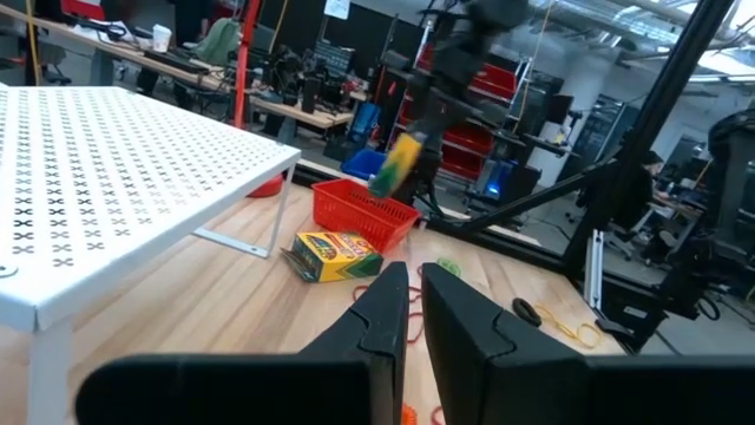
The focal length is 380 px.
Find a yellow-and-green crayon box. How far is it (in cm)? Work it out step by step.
Location: (328, 257)
Edges: (287, 257), (382, 257)
Size in the image = 382 - 287 = 95 px
True size ≈ 12.2 cm
Depth = focal length · true size / size in the image = 380 · 12.2 / 95 = 48.8 cm
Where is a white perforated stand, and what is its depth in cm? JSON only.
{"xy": [124, 169], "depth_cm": 24.4}
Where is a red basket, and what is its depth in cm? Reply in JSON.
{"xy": [349, 211], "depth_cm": 55.9}
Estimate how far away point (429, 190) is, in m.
0.763
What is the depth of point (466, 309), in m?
0.075
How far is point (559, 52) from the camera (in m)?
3.777
